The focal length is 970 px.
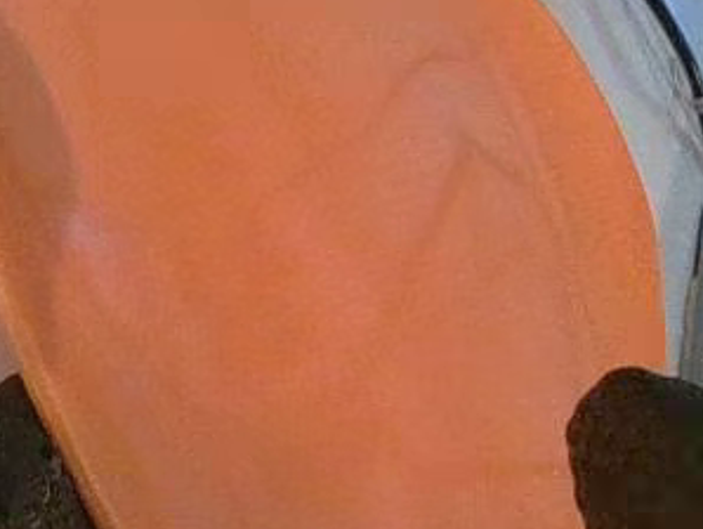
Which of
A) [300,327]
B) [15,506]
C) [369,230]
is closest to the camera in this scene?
[15,506]

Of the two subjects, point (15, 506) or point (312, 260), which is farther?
point (312, 260)

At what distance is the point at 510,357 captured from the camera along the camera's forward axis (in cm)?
20.2

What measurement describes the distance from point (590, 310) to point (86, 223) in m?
0.163

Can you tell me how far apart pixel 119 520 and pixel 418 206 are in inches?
4.75

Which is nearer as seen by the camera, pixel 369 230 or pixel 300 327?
pixel 300 327

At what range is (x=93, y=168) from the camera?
11.0 cm

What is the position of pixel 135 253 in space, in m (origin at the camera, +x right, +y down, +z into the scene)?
(-0.026, -0.001, 0.112)

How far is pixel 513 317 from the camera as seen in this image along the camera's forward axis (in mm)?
212

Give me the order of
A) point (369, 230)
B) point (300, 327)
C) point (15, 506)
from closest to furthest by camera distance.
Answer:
point (15, 506)
point (300, 327)
point (369, 230)

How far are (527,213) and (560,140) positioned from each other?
32 millimetres

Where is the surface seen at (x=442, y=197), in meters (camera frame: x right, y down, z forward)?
(0.019, -0.014, 0.206)

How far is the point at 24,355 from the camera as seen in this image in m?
0.085

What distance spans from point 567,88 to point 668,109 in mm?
204

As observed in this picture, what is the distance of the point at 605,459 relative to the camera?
0.317 feet

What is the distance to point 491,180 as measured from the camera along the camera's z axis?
0.749ft

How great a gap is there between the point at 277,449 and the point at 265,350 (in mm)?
14

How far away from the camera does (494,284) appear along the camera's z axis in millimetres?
211

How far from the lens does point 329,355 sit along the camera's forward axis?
14.3 centimetres

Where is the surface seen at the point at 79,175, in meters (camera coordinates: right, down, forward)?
(-0.031, -0.010, 0.107)

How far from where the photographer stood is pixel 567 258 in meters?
0.243

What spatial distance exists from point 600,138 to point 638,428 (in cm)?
18.8
